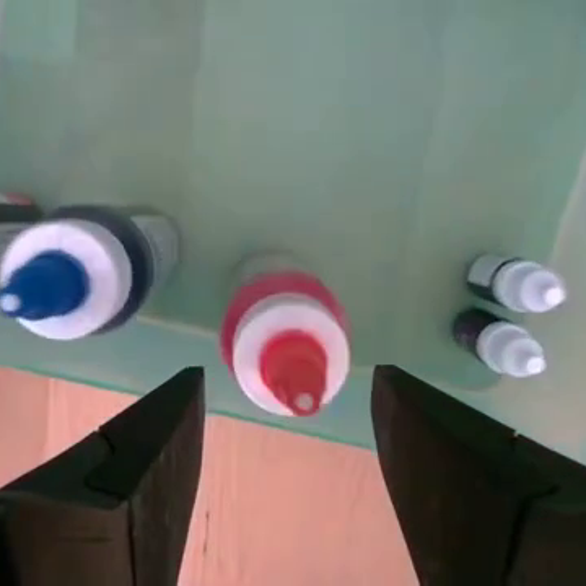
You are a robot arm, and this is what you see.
**Question:** If the blue-capped bottle near <59, 282> drifted to the right in the image and the red-capped food coloring bottle near <285, 345> didn't move, would the two get closer horizontally?
**Answer:** yes

**Question:** If the blue-capped bottle near <59, 282> is towed to the right on screen, is it being pulled toward the red-capped food coloring bottle near <285, 345>?
**Answer:** yes

